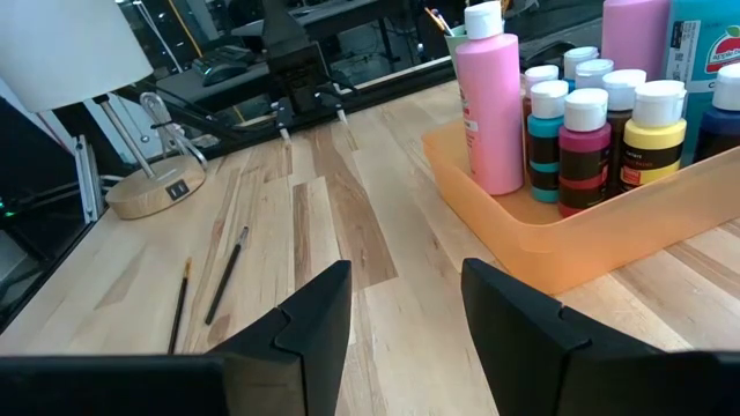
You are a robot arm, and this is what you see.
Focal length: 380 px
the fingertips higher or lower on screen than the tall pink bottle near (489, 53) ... lower
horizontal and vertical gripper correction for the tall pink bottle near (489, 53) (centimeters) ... 7.5 to the right; 6.7 up
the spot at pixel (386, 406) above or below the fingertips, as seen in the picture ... below
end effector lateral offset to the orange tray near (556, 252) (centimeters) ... 9.7 to the right
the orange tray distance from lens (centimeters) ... 22.4
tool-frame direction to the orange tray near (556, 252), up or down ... down
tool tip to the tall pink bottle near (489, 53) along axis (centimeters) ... 21.4
